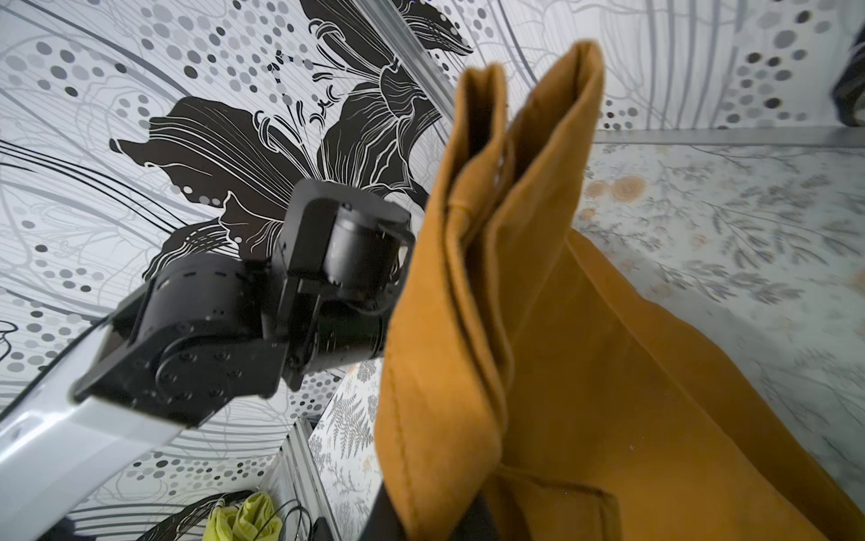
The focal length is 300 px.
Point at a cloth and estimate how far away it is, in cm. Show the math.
Pixel: (241, 523)
Endpoints: (209, 516), (276, 516)
Apparent size = 276 - 209 = 67 px
Actual size ~ 12.9 cm
Distance = focal length * actual size / apparent size = 300 * 12.9 / 67 = 57.8 cm
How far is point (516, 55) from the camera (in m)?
0.471
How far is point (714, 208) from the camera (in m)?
0.337
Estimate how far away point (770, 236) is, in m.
0.297
